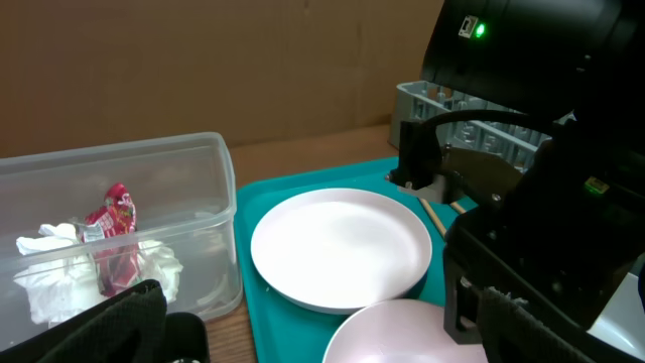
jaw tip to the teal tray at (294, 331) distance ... 204 millimeters
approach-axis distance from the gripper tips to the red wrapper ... 210 millimeters
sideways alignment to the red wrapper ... 218 millimeters to the left
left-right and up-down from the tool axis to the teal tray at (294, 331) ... 24 millimeters to the left; 162 millimeters down
